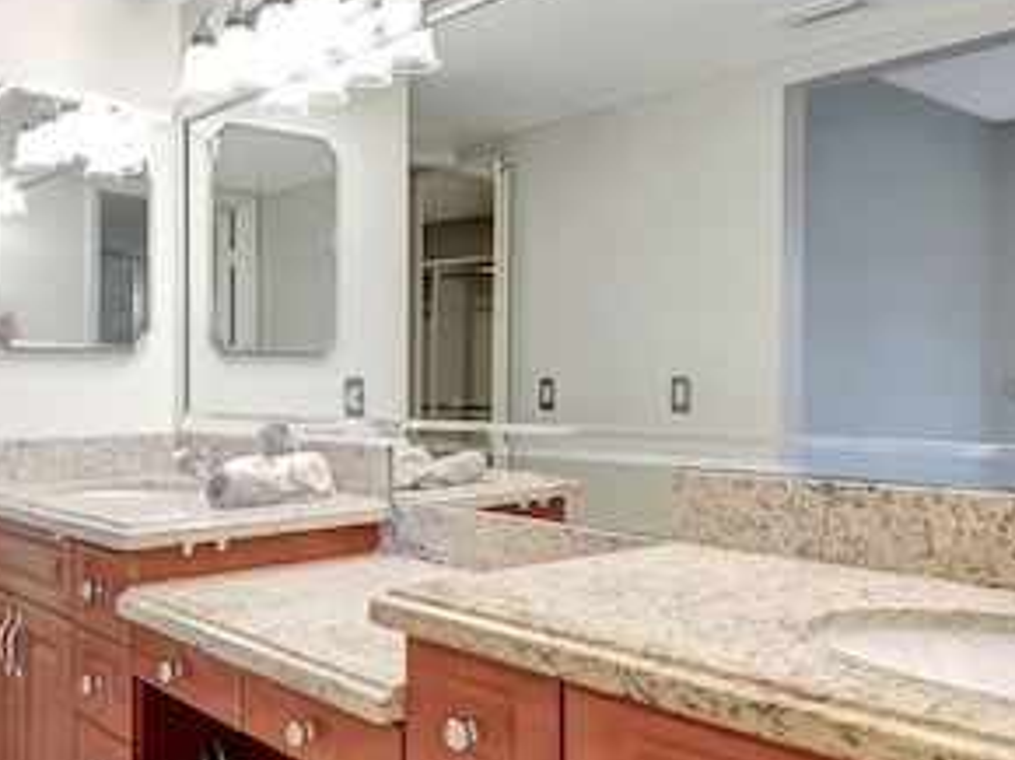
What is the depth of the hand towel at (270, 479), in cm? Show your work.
Opposite edges: (206, 484), (333, 475)
True span ≈ 26.5 cm
Apparent span = √((333 - 206)² + (484 - 475)²) = 127 px
Focal length ≈ 1030 px
Depth = focal length × true span / apparent span = 1030 × 26.5 / 127 = 214.9 cm
